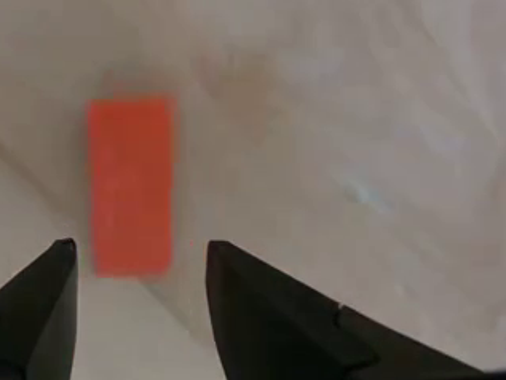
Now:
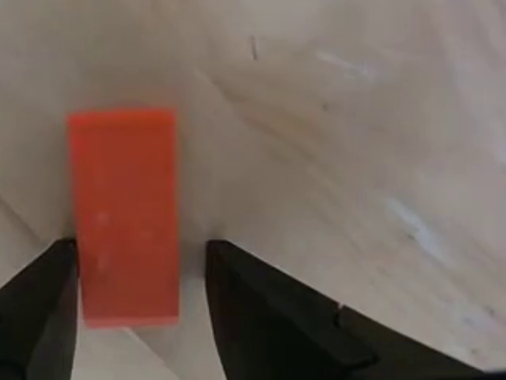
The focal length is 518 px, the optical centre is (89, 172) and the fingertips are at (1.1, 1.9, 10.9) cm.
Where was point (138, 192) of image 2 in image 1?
[138, 162]
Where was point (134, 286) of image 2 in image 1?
[136, 238]
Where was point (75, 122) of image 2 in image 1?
[92, 109]
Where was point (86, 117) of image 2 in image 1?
[101, 104]
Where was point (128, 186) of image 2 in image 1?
[131, 158]
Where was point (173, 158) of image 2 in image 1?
[165, 134]
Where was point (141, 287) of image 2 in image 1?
[141, 244]
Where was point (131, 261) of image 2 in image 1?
[133, 218]
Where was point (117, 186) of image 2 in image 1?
[123, 158]
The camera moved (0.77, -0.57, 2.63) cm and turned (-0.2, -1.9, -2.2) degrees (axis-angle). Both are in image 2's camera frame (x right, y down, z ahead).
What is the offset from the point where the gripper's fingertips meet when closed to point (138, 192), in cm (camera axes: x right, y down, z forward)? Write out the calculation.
Same point in image 1: (138, 162)
Lens distortion: small
Without the rotation = (138, 162) rotated by (0.2, 1.9, 2.2) degrees = (156, 162)
Shift in y = 162 − 192 = -30 px
Pixels from centre = 162 − 172 = -10 px
Depth = (focal length × move down − pixels from centre × move ahead) ÷ shift = (518 × (-0.57) − (-10) × 2.63) ÷ (-30) = (-295.26 − (-26.3)) ÷ (-30) = -268.96 ÷ (-30) = 9.0 cm
Right of the camera = (x − centre x) × depth ÷ focal length = (138 − 89) × 9.0 ÷ 518 = 0.9 cm
Down from the camera = (y − centre y) × depth ÷ focal length = (192 − 172) × 9.0 ÷ 518 = 0.3 cm
Offset = (right, down, depth) − fingertips = (0.9, 0.3, 9.0) − (1.1, 1.9, 10.9) = (-0.2, -1.6, -1.9) cm
Between the fingers? no
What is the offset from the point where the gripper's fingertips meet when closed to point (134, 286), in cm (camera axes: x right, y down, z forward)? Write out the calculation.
Same point in image 1: (136, 238)
Lens distortion: small
Without the rotation = (136, 238) rotated by (0.2, 1.9, 2.2) degrees = (151, 238)
Shift in y = 238 − 286 = -48 px
Pixels from centre = 238 − 172 = 66 px
Depth = (focal length × move down − pixels from centre × move ahead) ÷ shift = (518 × (-0.57) − 66 × 2.63) ÷ (-48) = (-295.26 − 173.58) ÷ (-48) = -468.84 ÷ (-48) = 9.8 cm
Right of the camera = (x − centre x) × depth ÷ focal length = (134 − 89) × 9.8 ÷ 518 = 0.9 cm
Down from the camera = (y − centre y) × depth ÷ focal length = (286 − 172) × 9.8 ÷ 518 = 2.2 cm
Offset = (right, down, depth) − fingertips = (0.9, 2.2, 9.8) − (1.1, 1.9, 10.9) = (-0.2, 0.3, -1.1) cm
Between the fingers? yes
